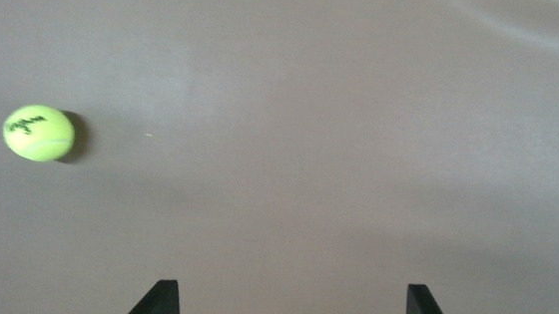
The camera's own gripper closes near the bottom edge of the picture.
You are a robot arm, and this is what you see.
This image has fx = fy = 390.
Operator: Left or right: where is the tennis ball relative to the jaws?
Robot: left
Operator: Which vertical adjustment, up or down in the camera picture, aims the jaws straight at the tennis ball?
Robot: up
